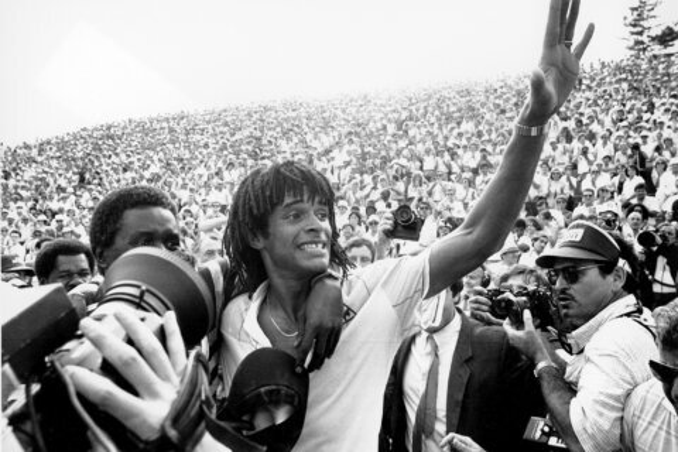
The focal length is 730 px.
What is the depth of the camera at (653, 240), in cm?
684.4
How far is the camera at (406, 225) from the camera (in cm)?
295.7
